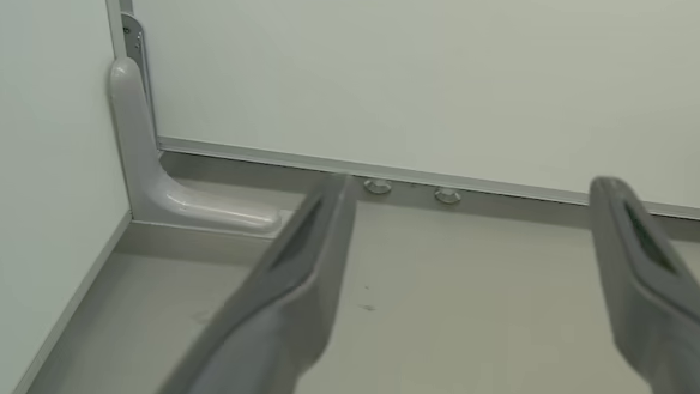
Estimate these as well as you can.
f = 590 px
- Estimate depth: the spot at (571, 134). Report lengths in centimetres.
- 70.4 cm
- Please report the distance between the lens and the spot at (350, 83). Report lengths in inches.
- 27.3 in
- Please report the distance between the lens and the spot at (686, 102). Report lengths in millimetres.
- 655 mm
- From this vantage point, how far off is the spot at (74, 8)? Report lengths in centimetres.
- 48.8 cm
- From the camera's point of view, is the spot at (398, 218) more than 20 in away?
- yes
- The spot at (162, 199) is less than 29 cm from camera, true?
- no
